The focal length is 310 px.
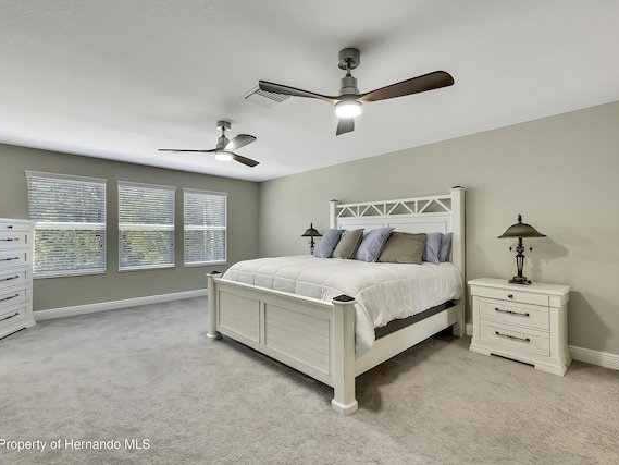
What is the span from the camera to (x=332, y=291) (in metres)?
2.27

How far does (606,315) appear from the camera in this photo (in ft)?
9.14

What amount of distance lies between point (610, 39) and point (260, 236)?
572 cm

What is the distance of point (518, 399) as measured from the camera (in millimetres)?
2206

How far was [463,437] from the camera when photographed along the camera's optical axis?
178 cm

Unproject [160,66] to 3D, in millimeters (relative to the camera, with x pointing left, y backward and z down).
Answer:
(1025, -2077, -1135)

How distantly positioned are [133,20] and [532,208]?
3.66 metres

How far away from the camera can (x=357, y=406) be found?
206 centimetres

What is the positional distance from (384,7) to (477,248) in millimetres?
2841

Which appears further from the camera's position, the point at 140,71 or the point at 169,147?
the point at 169,147

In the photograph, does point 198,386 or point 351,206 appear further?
point 351,206

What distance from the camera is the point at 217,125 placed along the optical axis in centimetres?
317

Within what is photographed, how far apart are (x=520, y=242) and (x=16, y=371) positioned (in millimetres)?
4723

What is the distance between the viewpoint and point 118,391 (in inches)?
88.0

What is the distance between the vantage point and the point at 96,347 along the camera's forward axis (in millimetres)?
3089

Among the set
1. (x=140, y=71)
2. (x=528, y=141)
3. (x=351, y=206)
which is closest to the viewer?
(x=140, y=71)

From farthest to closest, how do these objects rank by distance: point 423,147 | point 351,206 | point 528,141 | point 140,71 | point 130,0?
point 351,206
point 423,147
point 528,141
point 140,71
point 130,0

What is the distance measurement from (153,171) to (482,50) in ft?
16.0

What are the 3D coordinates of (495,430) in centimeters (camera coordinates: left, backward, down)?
(-110, -184, 118)

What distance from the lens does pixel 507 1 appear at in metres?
1.54

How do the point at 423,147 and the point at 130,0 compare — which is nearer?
the point at 130,0

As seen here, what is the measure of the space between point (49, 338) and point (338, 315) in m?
3.44

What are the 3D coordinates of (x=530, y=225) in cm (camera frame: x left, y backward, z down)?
(-211, -298, -6)
